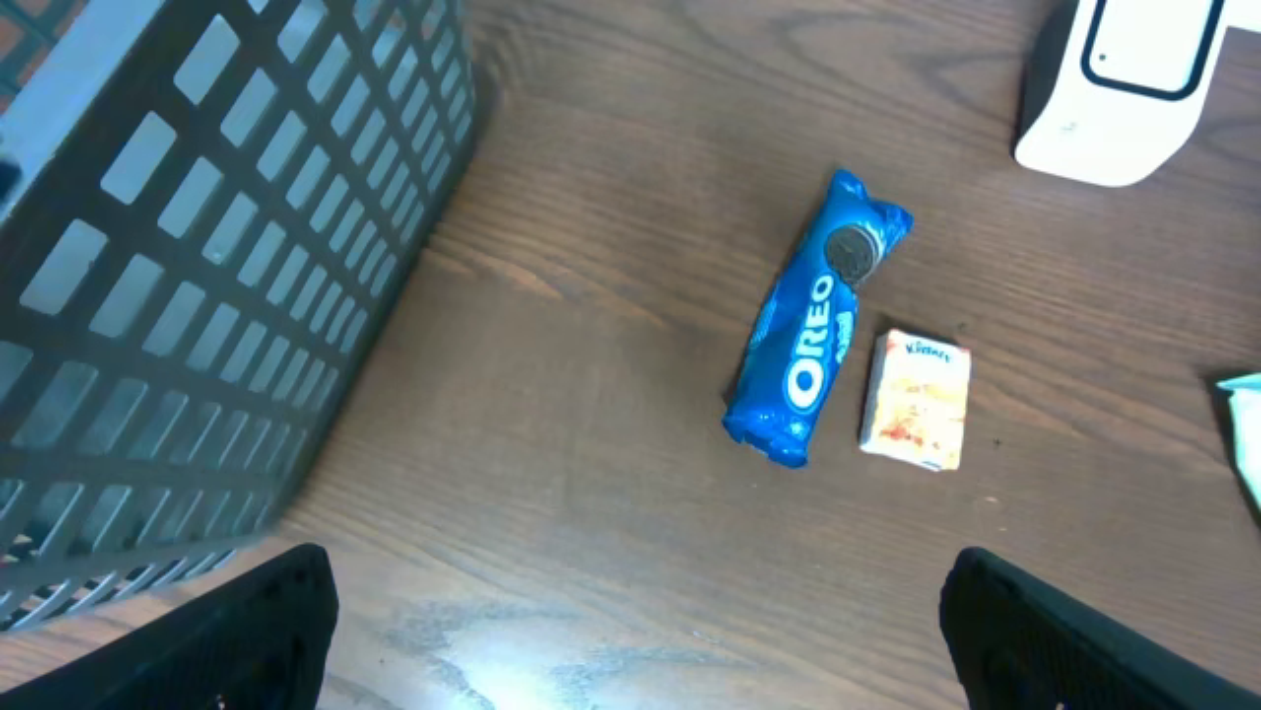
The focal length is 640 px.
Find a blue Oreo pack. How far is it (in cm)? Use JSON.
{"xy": [812, 326], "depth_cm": 38.7}
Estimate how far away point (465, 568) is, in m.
0.378
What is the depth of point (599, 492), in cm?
39.1
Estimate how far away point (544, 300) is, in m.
0.424
